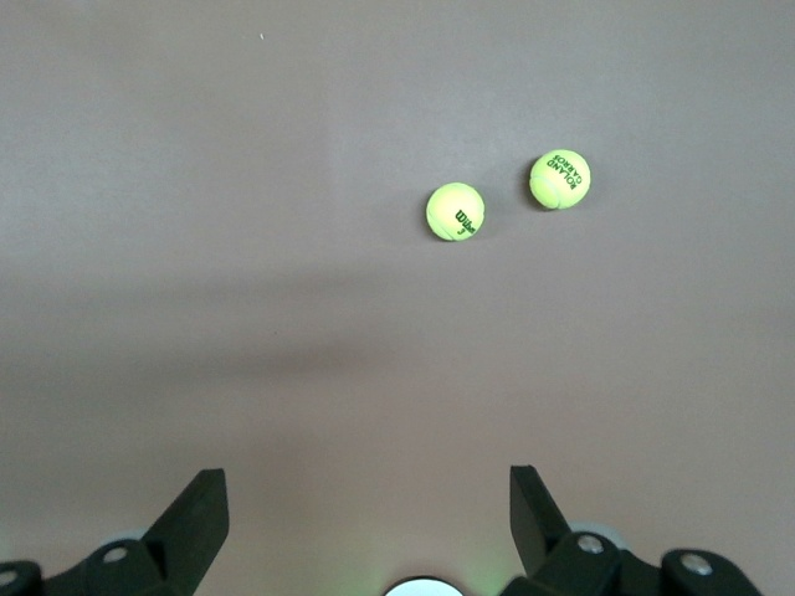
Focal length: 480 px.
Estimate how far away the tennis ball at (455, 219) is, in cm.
55.6
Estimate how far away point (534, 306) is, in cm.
63.1
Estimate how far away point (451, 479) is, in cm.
68.2
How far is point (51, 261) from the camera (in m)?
0.622
